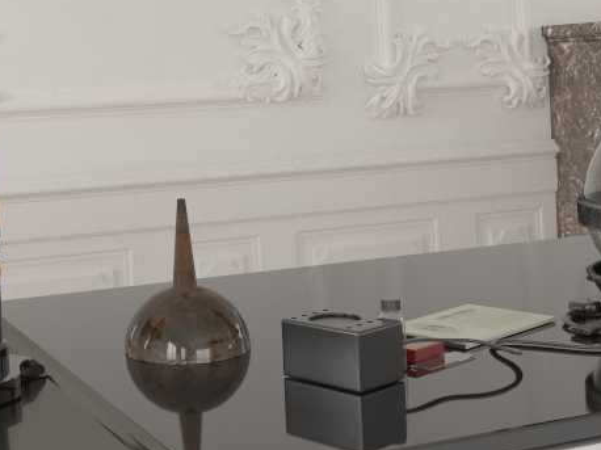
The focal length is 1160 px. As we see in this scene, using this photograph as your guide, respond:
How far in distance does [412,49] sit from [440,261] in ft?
9.20

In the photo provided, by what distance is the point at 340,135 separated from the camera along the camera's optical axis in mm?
4091

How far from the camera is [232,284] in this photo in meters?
1.34

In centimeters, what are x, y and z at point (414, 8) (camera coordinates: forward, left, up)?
(418, -41, 78)

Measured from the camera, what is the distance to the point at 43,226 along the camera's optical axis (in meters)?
3.60

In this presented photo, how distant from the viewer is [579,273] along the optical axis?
1354 mm

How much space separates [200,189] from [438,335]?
2.83m

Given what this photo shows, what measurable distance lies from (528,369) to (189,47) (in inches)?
117

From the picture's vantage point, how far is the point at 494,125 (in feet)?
14.4

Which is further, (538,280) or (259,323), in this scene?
(538,280)

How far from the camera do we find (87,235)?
368 cm

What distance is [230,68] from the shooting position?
12.7 ft

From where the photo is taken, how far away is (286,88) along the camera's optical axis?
3.92 m

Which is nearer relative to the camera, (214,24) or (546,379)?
(546,379)

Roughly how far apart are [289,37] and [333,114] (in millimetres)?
327

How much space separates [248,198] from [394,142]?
61cm

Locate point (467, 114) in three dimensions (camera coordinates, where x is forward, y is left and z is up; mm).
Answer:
(4326, -607, 406)

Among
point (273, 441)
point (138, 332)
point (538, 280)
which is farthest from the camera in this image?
point (538, 280)

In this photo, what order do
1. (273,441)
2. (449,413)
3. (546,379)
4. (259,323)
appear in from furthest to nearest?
(259,323)
(546,379)
(449,413)
(273,441)

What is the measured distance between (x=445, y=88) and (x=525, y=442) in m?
3.51

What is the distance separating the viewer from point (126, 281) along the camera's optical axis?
377 centimetres

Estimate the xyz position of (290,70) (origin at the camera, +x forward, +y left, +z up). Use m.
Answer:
(3.94, 0.03, 0.52)

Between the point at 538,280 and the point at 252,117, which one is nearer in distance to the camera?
the point at 538,280
